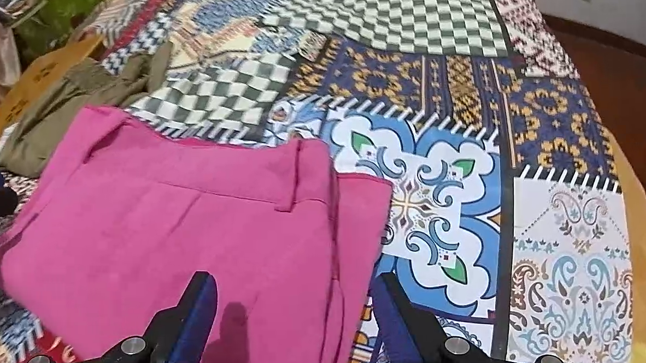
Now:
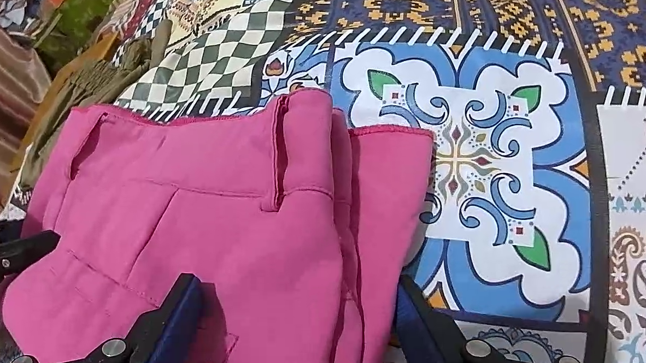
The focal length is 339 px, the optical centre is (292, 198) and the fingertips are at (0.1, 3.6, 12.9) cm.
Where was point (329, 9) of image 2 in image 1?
[324, 74]
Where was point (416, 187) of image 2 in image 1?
[380, 218]
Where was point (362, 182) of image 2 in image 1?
[341, 210]
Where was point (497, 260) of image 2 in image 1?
[429, 274]
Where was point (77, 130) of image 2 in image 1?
[97, 126]
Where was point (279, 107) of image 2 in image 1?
[296, 145]
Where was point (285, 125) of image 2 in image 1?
[300, 157]
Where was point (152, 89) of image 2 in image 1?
[162, 105]
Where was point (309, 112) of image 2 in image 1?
[317, 152]
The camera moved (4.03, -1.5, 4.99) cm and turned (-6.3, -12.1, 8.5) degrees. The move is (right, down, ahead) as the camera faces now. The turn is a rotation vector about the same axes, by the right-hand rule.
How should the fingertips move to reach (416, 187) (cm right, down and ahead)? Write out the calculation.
Same point in image 1: (380, 218)
Lens distortion: too large to triangulate
Estimated depth ~ 12.4 cm
Right of the camera ~ 4.8 cm
Down from the camera ~ -0.4 cm
Offset = (right, down, depth) - fingertips = (4.8, -0.4, 12.4) - (0.1, 3.6, 12.9) = (4.7, -4.0, -0.5) cm
Would closing now pinch that exact spot? no
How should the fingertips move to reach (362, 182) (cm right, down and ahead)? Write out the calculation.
Same point in image 1: (341, 210)
Lens distortion: small
With the camera's turn undone = (341, 210) rotated by (6.3, 12.1, -8.5) degrees = (416, 159)
Shift in x = 416 - 362 = 54 px
Pixels from centre = 416 - 292 = 124 px
Depth = (focal length * move right - pixels from centre * move ahead) / shift = (339 * 4.03 - 124 * 4.99) / 54 = (1366.17 - 618.76) / 54 = 747.41 / 54 = 13.8 cm
Right of the camera = (x - centre x) * depth / focal length = (362 - 292) * 13.8 / 339 = 2.8 cm
Down from the camera = (y - centre y) * depth / focal length = (182 - 198) * 13.8 / 339 = -0.7 cm
Offset = (right, down, depth) - fingertips = (2.8, -0.7, 13.8) - (0.1, 3.6, 12.9) = (2.7, -4.3, 0.9) cm
Would closing now pinch that exact spot? no
